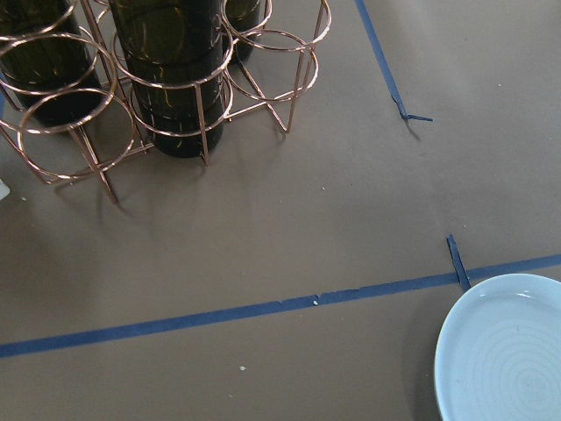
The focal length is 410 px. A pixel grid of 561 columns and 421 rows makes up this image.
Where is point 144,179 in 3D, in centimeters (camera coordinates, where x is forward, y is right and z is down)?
(37.2, -12.5, -3.1)

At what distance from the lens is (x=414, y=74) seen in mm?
468

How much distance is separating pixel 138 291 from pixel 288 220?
0.141 meters

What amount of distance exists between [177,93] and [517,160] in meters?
0.352

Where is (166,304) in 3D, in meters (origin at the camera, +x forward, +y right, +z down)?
(0.327, -0.092, 0.074)

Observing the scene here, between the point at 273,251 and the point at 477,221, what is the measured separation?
0.201m

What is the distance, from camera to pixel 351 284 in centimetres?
35.2

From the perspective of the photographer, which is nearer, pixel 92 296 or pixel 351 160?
pixel 92 296

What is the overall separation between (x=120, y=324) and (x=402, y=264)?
242mm

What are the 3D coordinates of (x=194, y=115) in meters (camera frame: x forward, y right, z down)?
(0.332, -0.071, -0.079)

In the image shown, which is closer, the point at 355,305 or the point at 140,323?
the point at 140,323

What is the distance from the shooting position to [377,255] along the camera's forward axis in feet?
1.202

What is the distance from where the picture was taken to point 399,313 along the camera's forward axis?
34.6 cm

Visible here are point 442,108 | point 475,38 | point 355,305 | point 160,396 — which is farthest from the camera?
point 475,38

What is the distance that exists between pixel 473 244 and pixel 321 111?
19.9 cm

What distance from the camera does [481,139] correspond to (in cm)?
43.7

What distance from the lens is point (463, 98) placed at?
18.09 inches

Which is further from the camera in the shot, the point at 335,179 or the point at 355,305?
the point at 335,179

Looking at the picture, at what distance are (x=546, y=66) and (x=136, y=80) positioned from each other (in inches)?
19.03

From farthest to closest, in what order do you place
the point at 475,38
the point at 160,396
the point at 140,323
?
1. the point at 475,38
2. the point at 140,323
3. the point at 160,396

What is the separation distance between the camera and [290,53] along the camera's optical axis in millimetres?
460

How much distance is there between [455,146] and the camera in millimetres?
429

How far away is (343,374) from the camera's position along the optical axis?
1.049 ft
